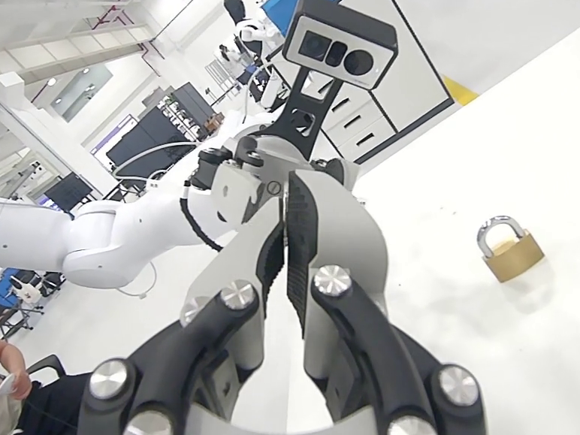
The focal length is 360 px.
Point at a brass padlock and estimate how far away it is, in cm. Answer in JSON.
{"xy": [512, 256], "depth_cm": 30.2}
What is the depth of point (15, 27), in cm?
474.1
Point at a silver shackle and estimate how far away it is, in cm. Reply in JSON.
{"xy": [495, 221], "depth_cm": 29.8}
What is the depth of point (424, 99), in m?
2.21
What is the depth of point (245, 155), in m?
0.21
